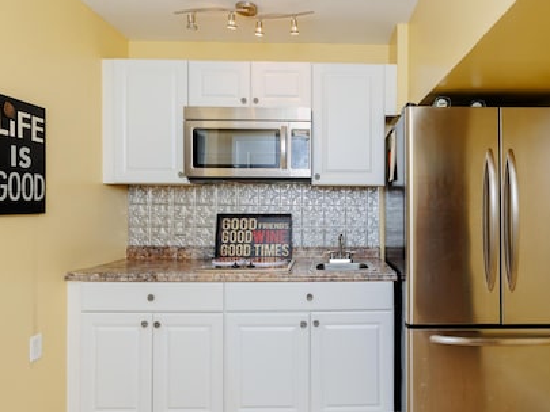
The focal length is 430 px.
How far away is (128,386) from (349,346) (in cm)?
123

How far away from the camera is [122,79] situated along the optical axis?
111 inches

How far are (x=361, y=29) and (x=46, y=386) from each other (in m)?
2.72

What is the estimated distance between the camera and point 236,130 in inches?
108

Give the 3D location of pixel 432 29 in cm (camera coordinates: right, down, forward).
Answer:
(78, -87, 213)

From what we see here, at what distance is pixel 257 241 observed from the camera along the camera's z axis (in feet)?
9.98

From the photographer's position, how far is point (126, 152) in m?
2.83

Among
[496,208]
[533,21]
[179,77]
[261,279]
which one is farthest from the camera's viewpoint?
[179,77]

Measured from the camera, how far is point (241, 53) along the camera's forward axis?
306 centimetres

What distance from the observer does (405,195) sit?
6.85 ft

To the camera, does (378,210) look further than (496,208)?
Yes

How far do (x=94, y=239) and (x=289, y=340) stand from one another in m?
1.33

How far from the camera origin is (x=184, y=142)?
2788 millimetres

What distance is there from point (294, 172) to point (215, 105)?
2.17 feet

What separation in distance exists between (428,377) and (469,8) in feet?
5.28

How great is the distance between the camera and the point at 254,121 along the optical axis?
108 inches

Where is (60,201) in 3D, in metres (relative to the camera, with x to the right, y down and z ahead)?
(-1.12, -0.02, 2.36)

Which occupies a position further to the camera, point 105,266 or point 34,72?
point 105,266

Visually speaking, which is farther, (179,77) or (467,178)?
(179,77)

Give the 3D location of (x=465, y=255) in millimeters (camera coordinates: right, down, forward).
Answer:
(900, 235, 1999)

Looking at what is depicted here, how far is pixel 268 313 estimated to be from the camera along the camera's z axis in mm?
2377

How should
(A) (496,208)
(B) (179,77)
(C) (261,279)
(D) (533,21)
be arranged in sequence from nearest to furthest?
(D) (533,21), (A) (496,208), (C) (261,279), (B) (179,77)

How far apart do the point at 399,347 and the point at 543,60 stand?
1.54m
